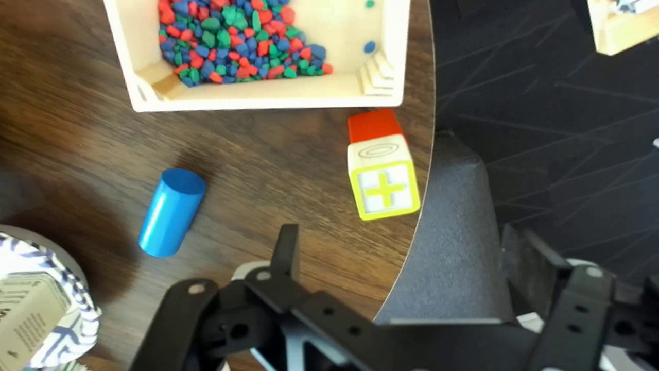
Query: Tell me how far into the scene the point at [542, 352] sits, measured from the camera. (Unit: mm) Roughly is fine. Answer in a sentence.
Result: Its depth is about 74 millimeters.
Query: Give the depth of the wooden block at [386, 185] relative to the camera. (Unit: mm) Roughly is fine. Tell me briefly.
Result: Maybe 190 millimeters.
Query: Tell me how far into the scene the orange block at [374, 125] sits, measured from the camera. (Unit: mm) Roughly is fine. Tell me briefly.
Result: 227 millimeters.
Query: Kindly provide the distance between the orange block at [374, 125] and the wooden block at [386, 185]. (Unit: mm) Roughly is fine. Tell me briefly.
Result: Approximately 52 millimeters.
Query: is the point at [456, 213] closer than 2300 millimeters to the camera
Answer yes or no.
Result: yes
